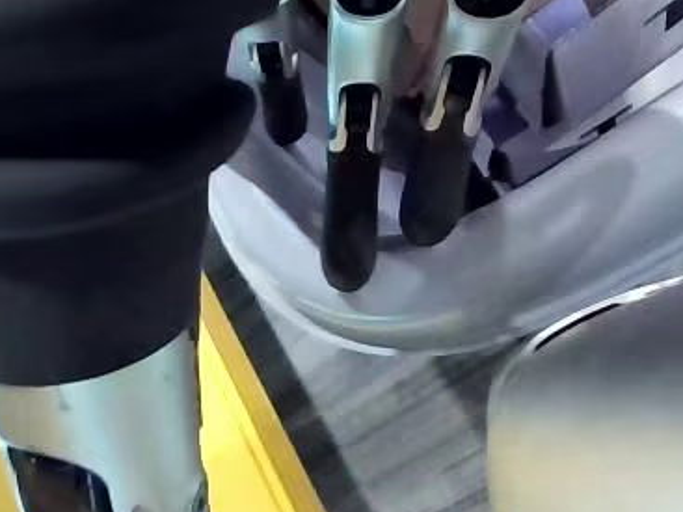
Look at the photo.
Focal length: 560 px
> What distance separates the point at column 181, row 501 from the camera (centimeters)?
7.1 cm.
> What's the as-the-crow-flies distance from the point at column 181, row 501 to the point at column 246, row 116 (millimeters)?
50 mm.
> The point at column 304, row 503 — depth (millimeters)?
440 mm.
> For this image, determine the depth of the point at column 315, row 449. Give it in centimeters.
61.3 cm.
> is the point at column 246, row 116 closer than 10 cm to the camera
Yes.
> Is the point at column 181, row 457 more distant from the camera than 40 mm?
Yes.
